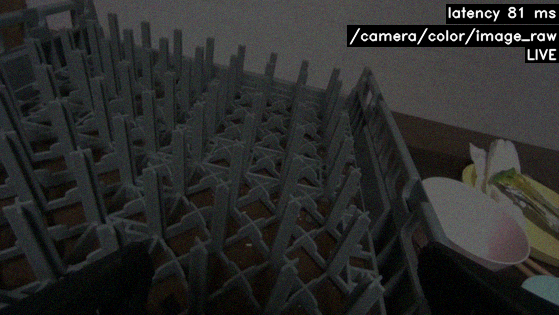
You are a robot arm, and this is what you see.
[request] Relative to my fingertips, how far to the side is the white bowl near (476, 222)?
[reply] right by 23.4 centimeters
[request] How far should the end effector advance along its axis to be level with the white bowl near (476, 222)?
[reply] 19.9 centimeters
